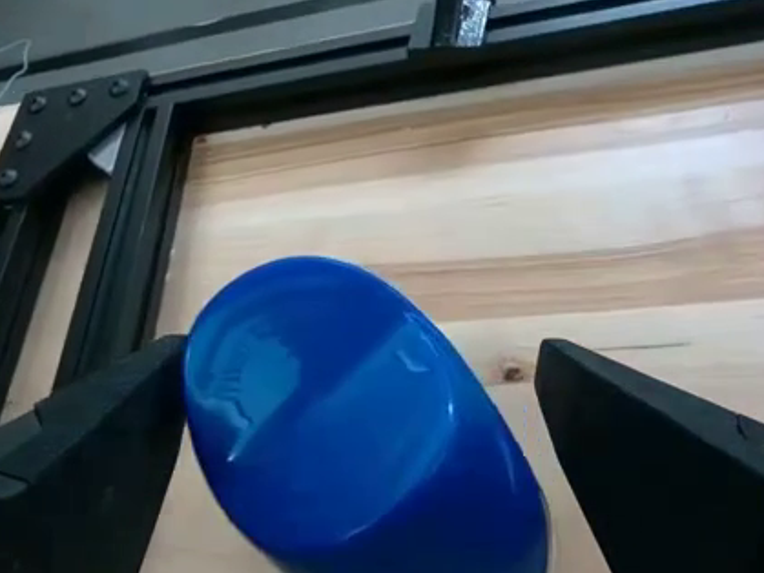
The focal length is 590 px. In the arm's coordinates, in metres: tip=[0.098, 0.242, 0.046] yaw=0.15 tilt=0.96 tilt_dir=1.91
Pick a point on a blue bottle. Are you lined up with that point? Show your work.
Blue bottle: at (365, 466)
Spot straight below the gripper: (377, 366)
Gap right in the picture ≈ 0.001 m
Gap up in the picture ≈ -0.022 m
Picture right, in the arm's axes = (cos(yaw), sin(yaw)) = (cos(0.15), sin(0.15)) = (0.989, 0.149)
Picture up, in the arm's axes = (-sin(yaw), cos(yaw)) = (-0.149, 0.989)
Move = gap right * picture right + gap up * picture up = 0.001 * (0.989, 0.149) + (-0.022) * (-0.149, 0.989) = (0.004, -0.022) m
Goal = tip + move = (0.098, 0.242) + (0.004, -0.022) = (0.102, 0.220) m
Length of the move = sqrt(0.004^2 + (-0.022)^2) = 0.022 m
Lined up (within 0.02 m)? 0.022 >= 0.02, so no
